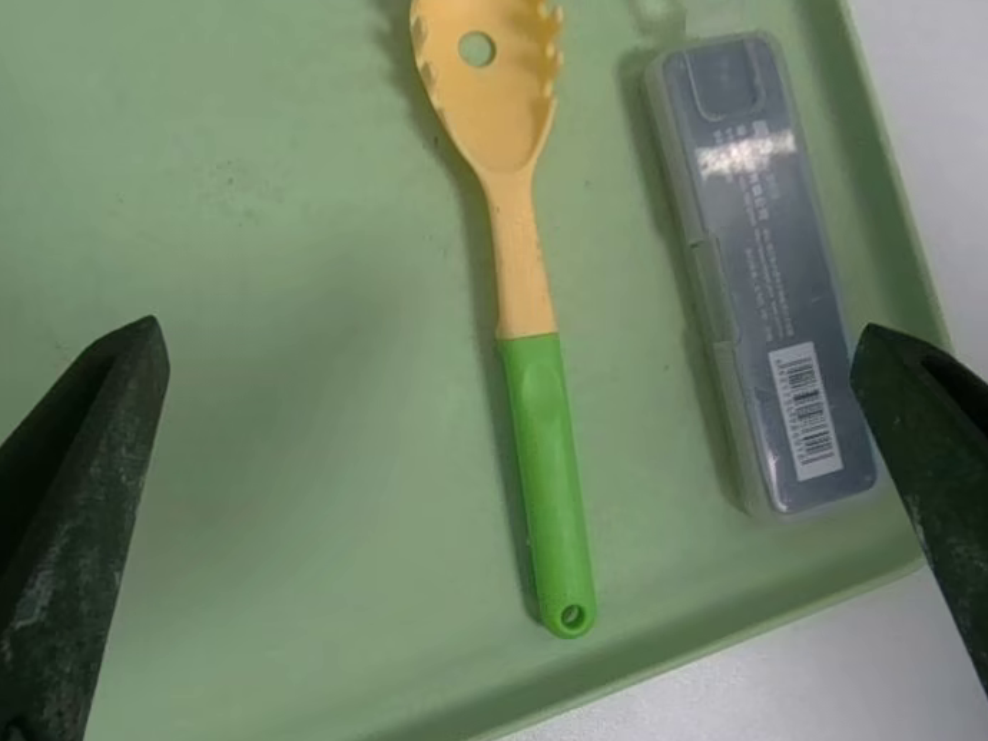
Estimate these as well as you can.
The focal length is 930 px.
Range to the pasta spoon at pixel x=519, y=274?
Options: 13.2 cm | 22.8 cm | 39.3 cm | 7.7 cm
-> 22.8 cm
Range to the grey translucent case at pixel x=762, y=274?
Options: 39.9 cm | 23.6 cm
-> 23.6 cm
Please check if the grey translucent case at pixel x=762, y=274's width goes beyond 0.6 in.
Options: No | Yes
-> Yes
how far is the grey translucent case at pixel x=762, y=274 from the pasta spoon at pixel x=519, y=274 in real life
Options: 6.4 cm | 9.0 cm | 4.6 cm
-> 6.4 cm
